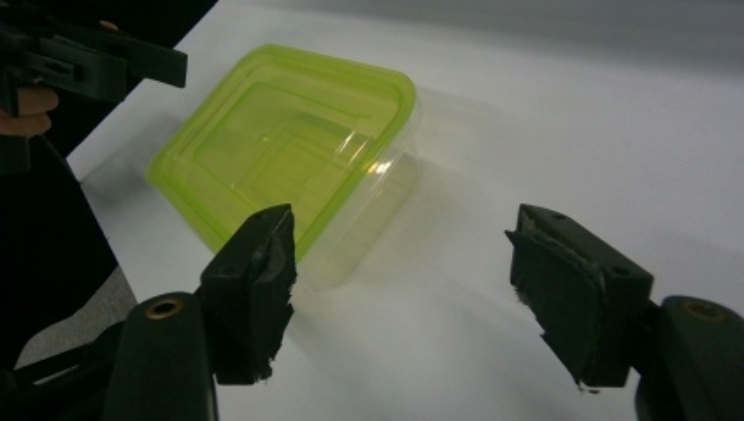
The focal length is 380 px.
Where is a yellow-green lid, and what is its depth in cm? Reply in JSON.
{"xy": [288, 102], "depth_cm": 22.3}
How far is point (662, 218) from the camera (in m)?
0.140
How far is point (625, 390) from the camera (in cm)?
11.3
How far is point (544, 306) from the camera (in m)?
0.087
